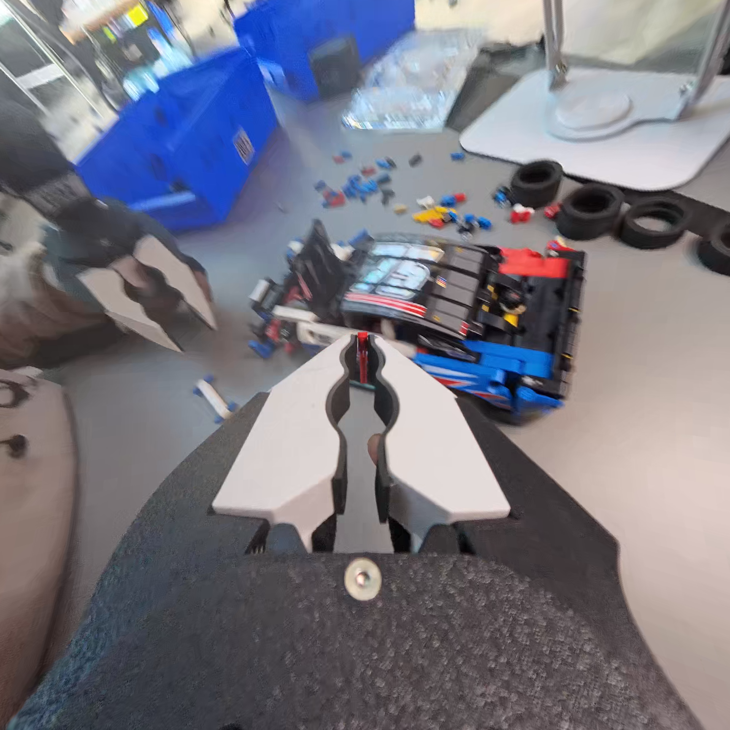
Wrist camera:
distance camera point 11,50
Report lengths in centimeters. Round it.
331

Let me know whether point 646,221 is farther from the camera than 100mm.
Yes.

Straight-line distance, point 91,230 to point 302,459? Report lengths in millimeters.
326

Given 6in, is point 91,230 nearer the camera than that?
No.

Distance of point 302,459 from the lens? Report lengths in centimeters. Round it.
7

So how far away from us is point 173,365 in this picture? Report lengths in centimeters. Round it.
34

